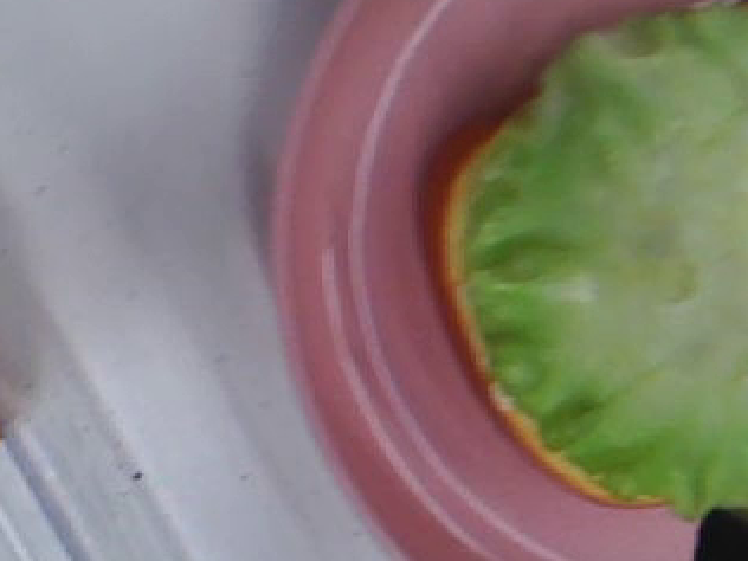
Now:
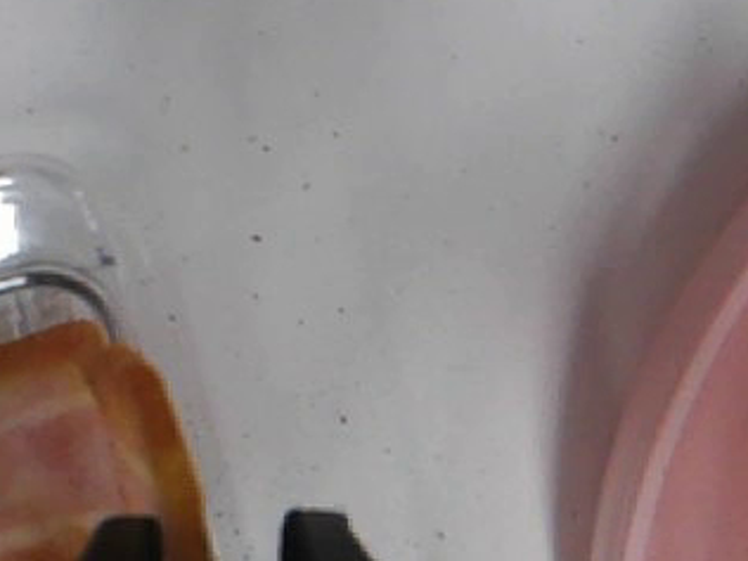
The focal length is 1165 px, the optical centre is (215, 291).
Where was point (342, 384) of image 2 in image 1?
[128, 269]
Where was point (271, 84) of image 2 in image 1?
[28, 85]
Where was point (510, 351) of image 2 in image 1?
[235, 223]
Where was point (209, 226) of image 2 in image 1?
[13, 184]
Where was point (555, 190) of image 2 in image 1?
[234, 109]
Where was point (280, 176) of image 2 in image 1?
[50, 142]
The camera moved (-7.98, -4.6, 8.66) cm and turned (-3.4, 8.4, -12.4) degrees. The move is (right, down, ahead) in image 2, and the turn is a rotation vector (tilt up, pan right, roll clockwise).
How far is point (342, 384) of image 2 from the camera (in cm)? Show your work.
In image 1: (128, 269)
Lens distortion: small
Without the rotation = (128, 269) rotated by (3.4, -8.4, 12.4) degrees = (-32, 161)
Disparity in x = -32 - 342 = -374 px
Pixels from centre = -32 - 215 = -247 px
Depth = (focal length * move right - pixels from centre * move ahead) / disparity = (1165 * (-7.98) - (-247) * 8.66) / (-374) = (-9296.7 - (-2139.02)) / (-374) = -7157.68 / (-374) = 19.1 cm
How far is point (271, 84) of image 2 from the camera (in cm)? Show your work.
In image 1: (28, 85)
Lens distortion: small
Without the rotation = (28, 85) rotated by (3.4, -8.4, 12.4) degrees = (-96, -51)
Disparity in x = -96 - 271 = -367 px
Pixels from centre = -96 - 215 = -311 px
Depth = (focal length * move right - pixels from centre * move ahead) / disparity = (1165 * (-7.98) - (-311) * 8.66) / (-367) = (-9296.7 - (-2693.26)) / (-367) = -6603.44 / (-367) = 18.0 cm
